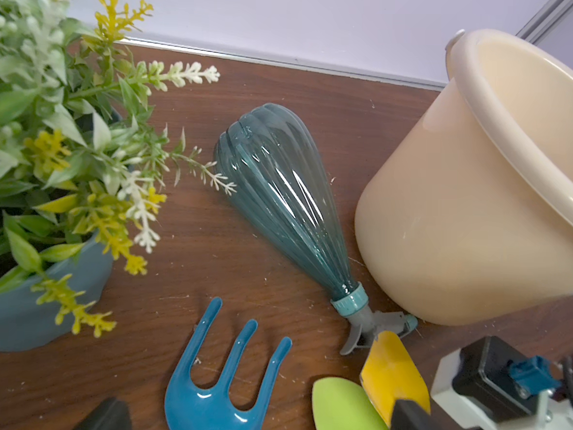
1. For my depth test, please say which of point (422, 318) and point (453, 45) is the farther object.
Point (422, 318)
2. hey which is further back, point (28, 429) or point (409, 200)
Point (409, 200)
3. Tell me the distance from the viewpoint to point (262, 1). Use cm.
43.3 cm
